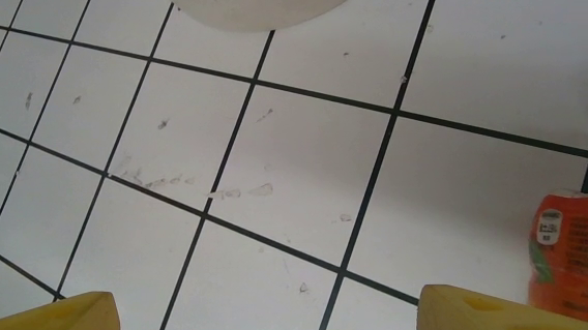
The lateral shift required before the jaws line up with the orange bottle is 0.117 m to the right.
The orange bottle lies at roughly 0.160 m from the camera.
